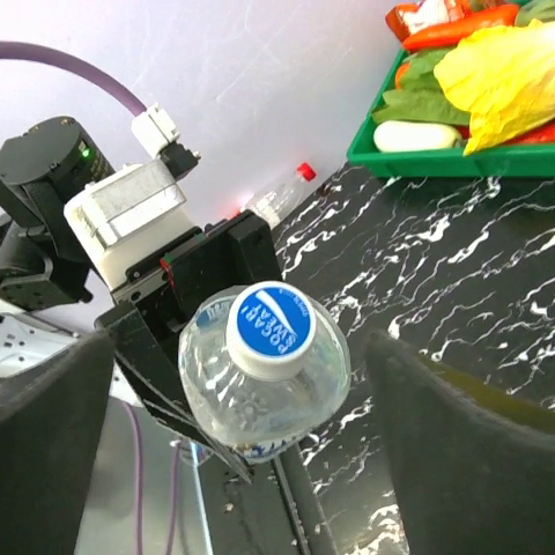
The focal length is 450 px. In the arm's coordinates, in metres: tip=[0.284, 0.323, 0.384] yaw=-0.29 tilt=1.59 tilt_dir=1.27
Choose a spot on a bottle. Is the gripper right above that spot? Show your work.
Bottle: pixel (264, 359)
Where the gripper would land: (247, 344)
Gap right in the picture ≈ 0.003 m
Gap up in the picture ≈ -0.004 m
Picture right, in the arm's axes = (cos(yaw), sin(yaw)) = (cos(-0.29), sin(-0.29)) = (0.958, -0.286)
Picture up, in the arm's axes = (-sin(yaw), cos(yaw)) = (0.286, 0.958)
Move = gap right × picture right + gap up × picture up = 0.003 × (0.958, -0.286) + (-0.004) × (0.286, 0.958) = (0.002, -0.005) m
Target = tip + move = (0.284, 0.323) + (0.002, -0.005) = (0.286, 0.318) m
Distance to move = √(0.002² + (-0.005)²) = 0.005 m
Lined up (within 0.02 m)? 0.005 < 0.02, so yes
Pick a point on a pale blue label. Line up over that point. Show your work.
Pale blue label: pixel (274, 318)
Where the gripper would land: (247, 344)
Gap right in the picture ≈ 0.010 m
Gap up in the picture ≈ 0.008 m
Picture right, in the arm's axes = (cos(yaw), sin(yaw)) = (cos(-0.29), sin(-0.29)) = (0.958, -0.286)
Picture up, in the arm's axes = (-sin(yaw), cos(yaw)) = (0.286, 0.958)
Move = gap right × picture right + gap up × picture up = 0.010 × (0.958, -0.286) + 0.008 × (0.286, 0.958) = (0.012, 0.005) m
Target = tip + move = (0.284, 0.323) + (0.012, 0.005) = (0.296, 0.328) m
Distance to move = √(0.012² + 0.005²) = 0.013 m
Already lined up (within 0.02 m)? 0.013 < 0.02, so yes
